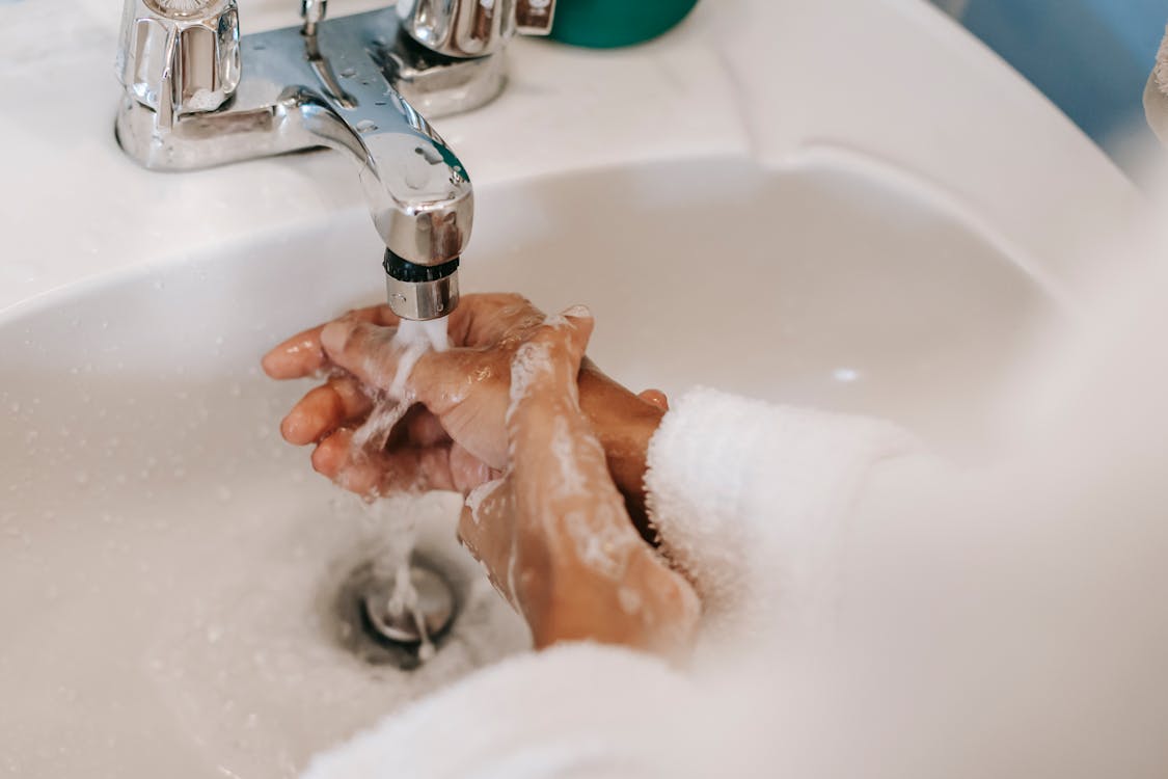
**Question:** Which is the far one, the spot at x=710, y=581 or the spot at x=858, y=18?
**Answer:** spot at x=858, y=18

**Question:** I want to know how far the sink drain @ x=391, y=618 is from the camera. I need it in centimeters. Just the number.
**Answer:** 82.9

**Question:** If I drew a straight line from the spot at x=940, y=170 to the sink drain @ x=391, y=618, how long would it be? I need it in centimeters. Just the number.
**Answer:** 34.3

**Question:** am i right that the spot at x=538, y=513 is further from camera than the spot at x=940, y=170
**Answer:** No

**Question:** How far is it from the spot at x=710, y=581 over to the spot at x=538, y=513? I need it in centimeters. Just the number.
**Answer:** 7.3

